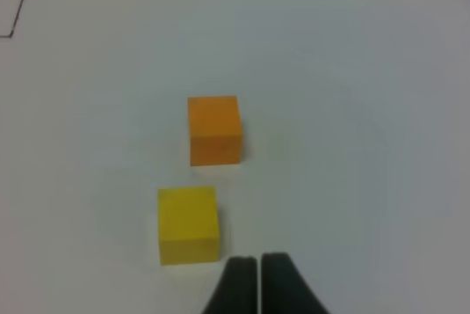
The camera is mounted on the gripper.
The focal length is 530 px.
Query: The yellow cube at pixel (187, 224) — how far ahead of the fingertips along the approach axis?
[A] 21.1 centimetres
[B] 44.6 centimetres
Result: A
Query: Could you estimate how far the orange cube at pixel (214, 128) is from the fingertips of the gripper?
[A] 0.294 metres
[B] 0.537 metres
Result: A
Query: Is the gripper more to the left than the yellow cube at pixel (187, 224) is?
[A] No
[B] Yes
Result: A
